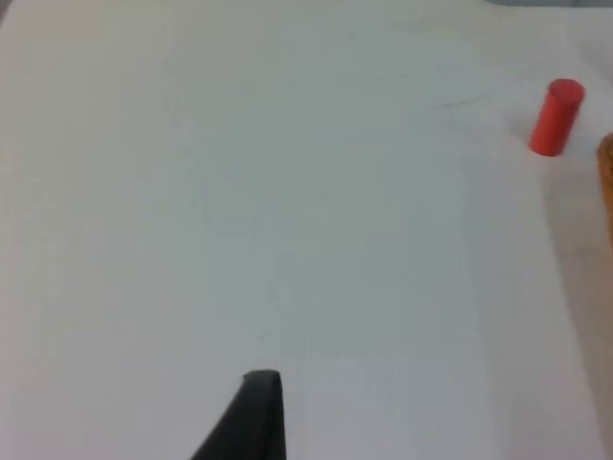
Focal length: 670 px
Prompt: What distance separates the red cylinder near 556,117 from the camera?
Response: 56.2 cm

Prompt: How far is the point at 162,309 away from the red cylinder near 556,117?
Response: 35.2 cm

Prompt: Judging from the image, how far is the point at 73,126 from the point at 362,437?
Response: 38.5 cm

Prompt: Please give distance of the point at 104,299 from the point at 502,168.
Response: 34.3 cm

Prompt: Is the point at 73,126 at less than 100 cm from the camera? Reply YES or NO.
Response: YES

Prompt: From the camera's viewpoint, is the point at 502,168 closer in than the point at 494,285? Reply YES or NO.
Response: NO

